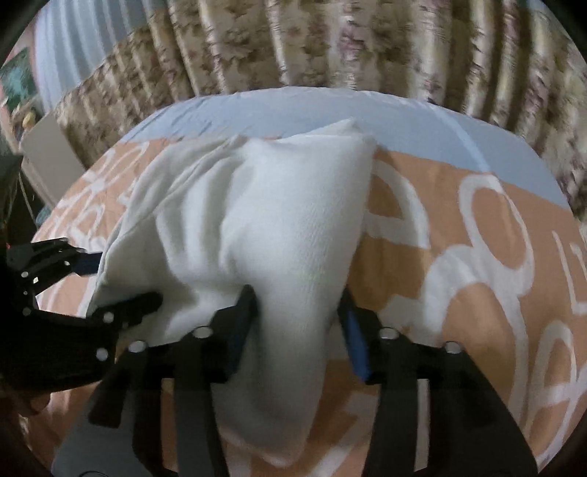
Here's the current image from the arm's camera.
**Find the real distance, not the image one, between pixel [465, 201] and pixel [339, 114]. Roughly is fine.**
~9in

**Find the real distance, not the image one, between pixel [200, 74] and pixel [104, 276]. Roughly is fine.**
~34in

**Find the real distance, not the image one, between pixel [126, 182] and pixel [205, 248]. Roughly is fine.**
~12in

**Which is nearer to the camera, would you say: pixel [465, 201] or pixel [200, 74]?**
pixel [465, 201]

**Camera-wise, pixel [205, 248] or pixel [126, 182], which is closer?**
pixel [205, 248]

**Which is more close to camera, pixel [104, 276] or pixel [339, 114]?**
pixel [104, 276]

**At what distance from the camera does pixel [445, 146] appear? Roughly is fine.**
~10in

